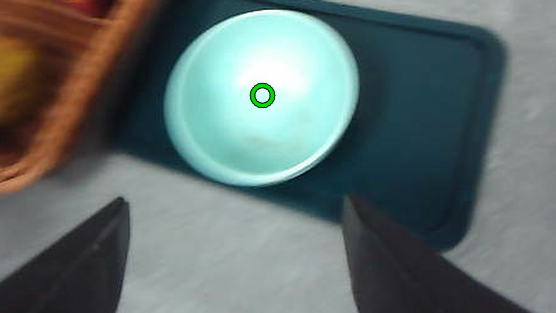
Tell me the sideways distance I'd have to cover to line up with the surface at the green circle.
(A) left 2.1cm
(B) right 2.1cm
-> B
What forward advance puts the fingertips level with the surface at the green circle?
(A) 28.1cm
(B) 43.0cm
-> A
